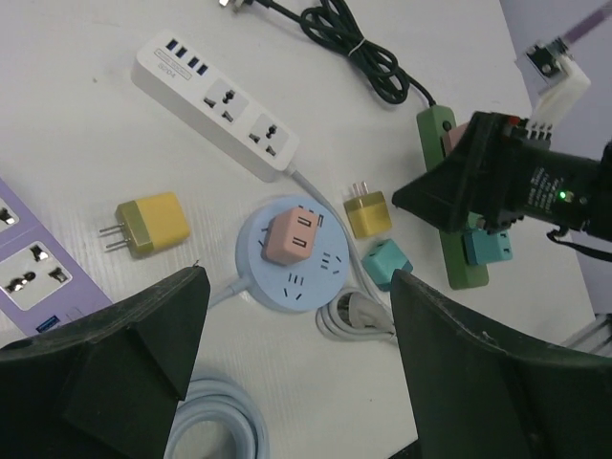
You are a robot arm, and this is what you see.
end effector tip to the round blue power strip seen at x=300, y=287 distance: 191 millimeters.
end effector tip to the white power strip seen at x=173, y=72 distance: 250 millimeters.
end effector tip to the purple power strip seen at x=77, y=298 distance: 182 millimeters.
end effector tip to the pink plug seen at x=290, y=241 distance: 142 millimeters.
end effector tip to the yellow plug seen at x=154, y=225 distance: 179 millimeters.
